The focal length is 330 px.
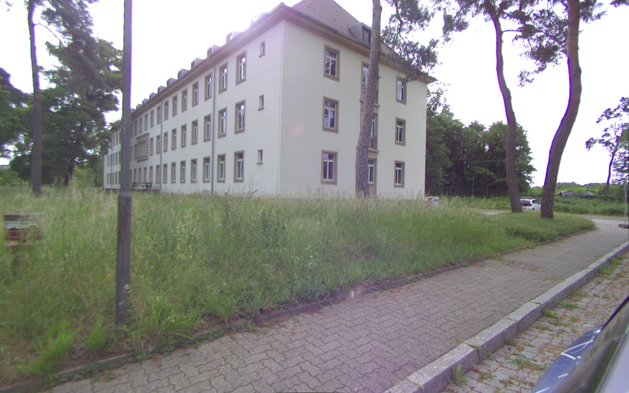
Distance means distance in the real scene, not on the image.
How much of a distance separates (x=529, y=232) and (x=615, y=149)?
6222 cm

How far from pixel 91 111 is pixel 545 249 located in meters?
48.6

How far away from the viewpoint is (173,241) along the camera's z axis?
446 cm

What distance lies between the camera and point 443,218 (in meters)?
8.09

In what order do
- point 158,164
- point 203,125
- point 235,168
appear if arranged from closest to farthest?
point 235,168 < point 203,125 < point 158,164

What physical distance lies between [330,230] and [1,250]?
14.1ft

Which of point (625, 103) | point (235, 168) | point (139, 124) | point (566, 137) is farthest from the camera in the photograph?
point (625, 103)

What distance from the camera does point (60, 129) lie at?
4062 cm

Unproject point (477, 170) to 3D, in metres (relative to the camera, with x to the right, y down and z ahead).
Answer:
(33.33, -4.26, 64.68)

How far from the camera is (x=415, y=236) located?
6704mm

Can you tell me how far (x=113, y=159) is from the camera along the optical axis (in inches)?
2409

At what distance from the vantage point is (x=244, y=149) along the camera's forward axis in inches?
911

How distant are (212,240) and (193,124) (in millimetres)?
28627

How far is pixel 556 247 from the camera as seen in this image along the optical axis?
9.21 metres

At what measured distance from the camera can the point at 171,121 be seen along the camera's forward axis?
1398 inches

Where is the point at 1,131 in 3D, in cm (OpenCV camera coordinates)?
(-3258, -623, 3432)

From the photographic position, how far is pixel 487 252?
7.37 m

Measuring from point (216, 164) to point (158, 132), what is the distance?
17308 millimetres

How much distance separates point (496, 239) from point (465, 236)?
1.17 metres

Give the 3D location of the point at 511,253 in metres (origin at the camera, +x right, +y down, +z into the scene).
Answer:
(4.85, 1.41, 7.83)

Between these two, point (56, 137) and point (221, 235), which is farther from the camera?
point (56, 137)

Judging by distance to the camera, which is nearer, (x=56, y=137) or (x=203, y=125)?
(x=203, y=125)

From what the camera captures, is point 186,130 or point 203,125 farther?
point 186,130
